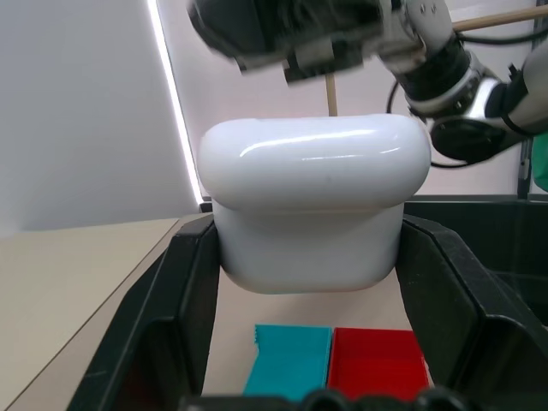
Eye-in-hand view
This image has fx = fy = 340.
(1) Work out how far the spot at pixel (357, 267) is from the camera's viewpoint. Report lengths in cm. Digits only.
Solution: 8.9
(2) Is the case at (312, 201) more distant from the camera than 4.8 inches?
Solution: Nope.
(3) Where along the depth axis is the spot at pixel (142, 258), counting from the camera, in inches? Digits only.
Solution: 22.1
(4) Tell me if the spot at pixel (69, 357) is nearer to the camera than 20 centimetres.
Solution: Nope.
